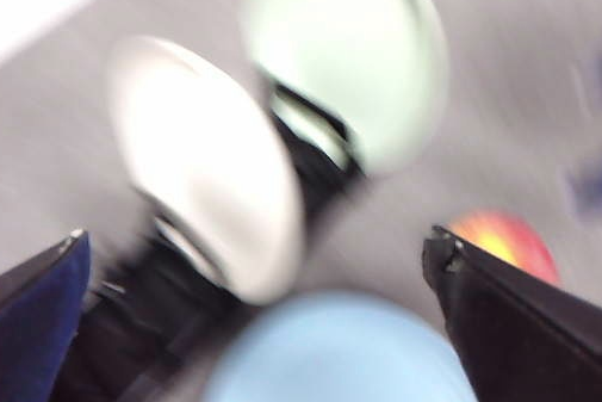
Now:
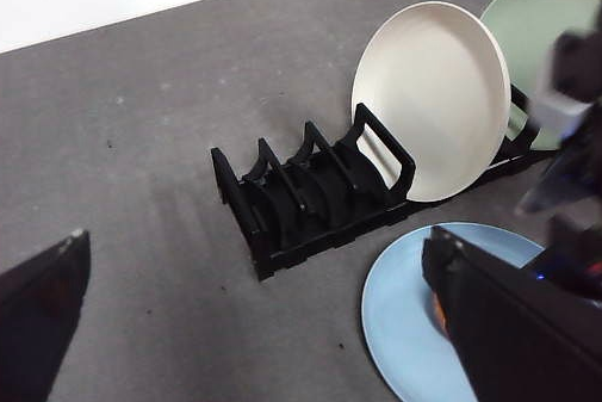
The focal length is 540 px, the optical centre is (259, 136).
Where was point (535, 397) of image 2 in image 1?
on the gripper
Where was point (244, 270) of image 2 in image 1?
out of view
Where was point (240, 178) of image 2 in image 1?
hidden
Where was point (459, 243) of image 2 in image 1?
on the gripper
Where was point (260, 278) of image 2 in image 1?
out of view
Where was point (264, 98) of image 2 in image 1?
[62, 194]
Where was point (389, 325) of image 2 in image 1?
out of view
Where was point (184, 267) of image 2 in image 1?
out of view
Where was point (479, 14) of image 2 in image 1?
hidden
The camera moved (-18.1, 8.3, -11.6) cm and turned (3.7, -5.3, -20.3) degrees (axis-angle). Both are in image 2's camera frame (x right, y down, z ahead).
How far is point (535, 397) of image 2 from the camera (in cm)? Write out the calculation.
Match in image 1: it moves with the camera, so can't triangulate
Estimated depth ≈ 9.2 cm
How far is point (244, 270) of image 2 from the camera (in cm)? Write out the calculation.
Match in image 1: out of view, so can't triangulate
Estimated depth ≈ 54.2 cm
